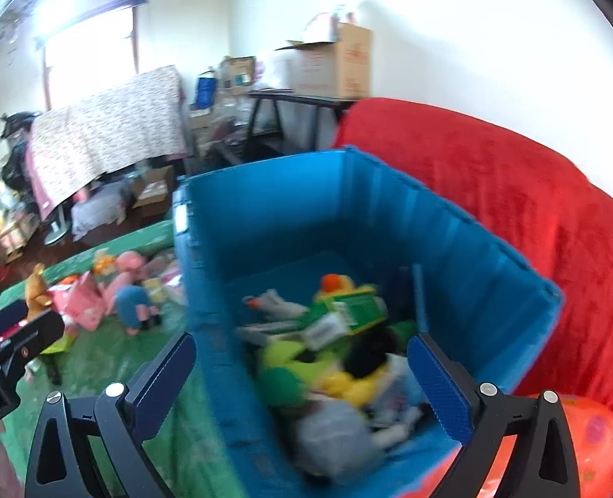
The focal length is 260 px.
Q1. how far apart the spot at pixel column 354, row 238 and the spot at pixel column 123, row 266
A) 66.4 centimeters B) 14.9 centimeters C) 140.3 centimeters D) 31.4 centimeters
A1. A)

Q2. Depth of the spot at pixel column 474, row 395 from the viewer?
A) 11.6 centimeters B) 21.6 centimeters C) 6.2 centimeters D) 40.4 centimeters
A2. C)

Q3. Which object has the greater depth, the spot at pixel column 178, row 288 or the spot at pixel column 354, row 238?
A) the spot at pixel column 354, row 238 B) the spot at pixel column 178, row 288
A3. A)

